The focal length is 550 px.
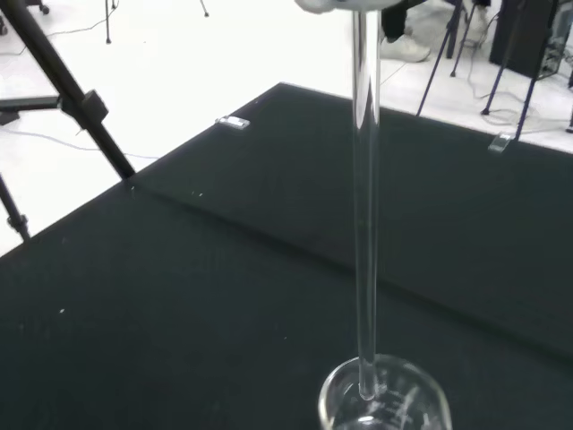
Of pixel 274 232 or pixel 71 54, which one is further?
pixel 71 54

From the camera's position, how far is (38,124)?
2297mm

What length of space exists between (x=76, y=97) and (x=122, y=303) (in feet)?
0.878

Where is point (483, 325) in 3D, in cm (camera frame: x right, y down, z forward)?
(16.4, 9.3, 46.4)

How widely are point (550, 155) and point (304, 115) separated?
32.3cm

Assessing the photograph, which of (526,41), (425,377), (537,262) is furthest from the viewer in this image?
(526,41)

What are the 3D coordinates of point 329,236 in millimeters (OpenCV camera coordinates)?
(42, 22, 557)

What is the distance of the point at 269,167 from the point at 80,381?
0.336 m

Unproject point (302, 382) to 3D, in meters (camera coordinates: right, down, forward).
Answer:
(0.010, 0.127, 0.418)

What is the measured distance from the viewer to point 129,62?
2.979m

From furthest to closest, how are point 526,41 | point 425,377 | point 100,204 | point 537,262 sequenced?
point 526,41, point 100,204, point 537,262, point 425,377

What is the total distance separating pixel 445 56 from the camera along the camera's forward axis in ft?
9.766

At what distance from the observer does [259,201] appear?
608 millimetres

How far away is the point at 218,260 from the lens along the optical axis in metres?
0.529

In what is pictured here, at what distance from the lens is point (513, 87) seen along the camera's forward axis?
8.740 feet

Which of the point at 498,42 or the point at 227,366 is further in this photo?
the point at 498,42

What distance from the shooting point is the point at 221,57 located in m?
3.021

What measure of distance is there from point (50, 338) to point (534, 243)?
45.7cm

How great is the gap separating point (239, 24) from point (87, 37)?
0.918 meters

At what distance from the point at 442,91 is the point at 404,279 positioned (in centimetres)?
231.3

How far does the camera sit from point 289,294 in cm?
49.2

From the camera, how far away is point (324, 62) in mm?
2946

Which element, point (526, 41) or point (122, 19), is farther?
point (122, 19)
